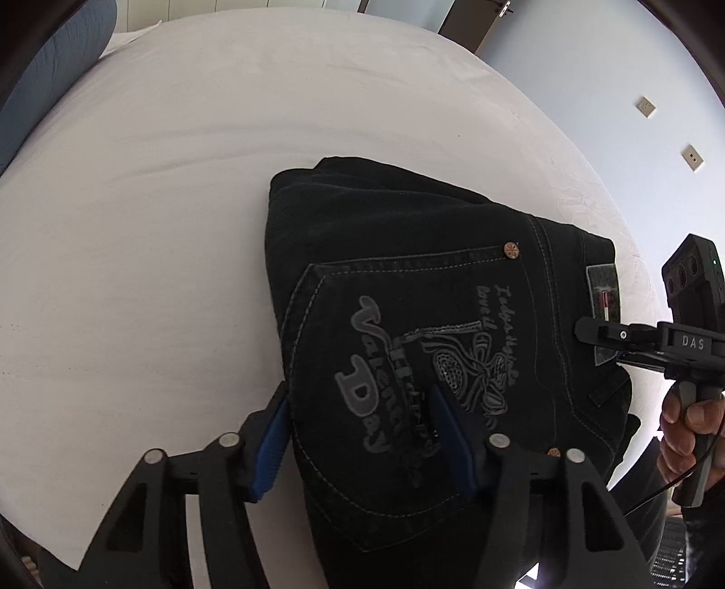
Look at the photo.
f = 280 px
Of pixel x=156, y=452 and pixel x=284, y=249, which one is farther from the camera? pixel x=284, y=249
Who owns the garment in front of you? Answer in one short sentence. I can't tell who owns it from the photo.
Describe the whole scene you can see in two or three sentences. A dark, folded garment with a large stitched pocket and printed lettering lies on a white sheet-covered surface. Dark gripper fingers are in the foreground, and at the right a hand holds another device marked DAS near the garment. A pale wall with two small outlet-like plates is in the background.
Camera distance of the black folded pants at x=408, y=281, in metres? Digits only. 0.139
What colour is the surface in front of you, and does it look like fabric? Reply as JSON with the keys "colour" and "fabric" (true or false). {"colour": "white", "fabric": true}
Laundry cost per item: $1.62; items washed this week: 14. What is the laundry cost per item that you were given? $1.62 per item
Distance from pixel x=495, y=137 to the white bed at x=159, y=181, in metres? Digits only. 0.395
